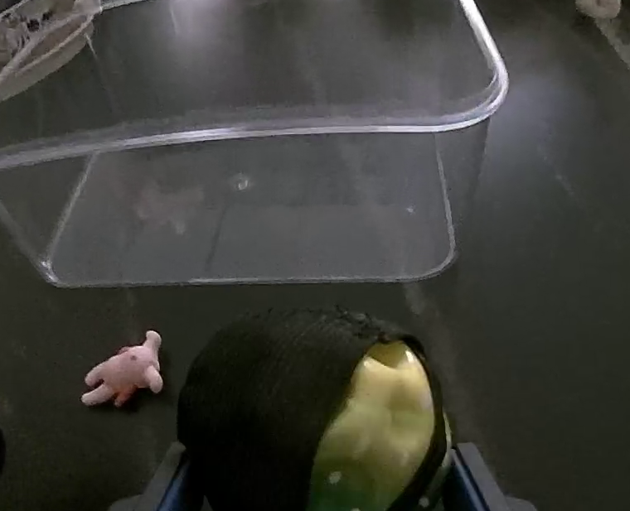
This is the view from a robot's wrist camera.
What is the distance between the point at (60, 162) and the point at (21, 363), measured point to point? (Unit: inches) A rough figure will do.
4
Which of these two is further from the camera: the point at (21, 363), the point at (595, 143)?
point at (595, 143)
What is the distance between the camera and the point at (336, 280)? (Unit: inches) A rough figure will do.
9
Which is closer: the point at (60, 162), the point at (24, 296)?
point at (60, 162)
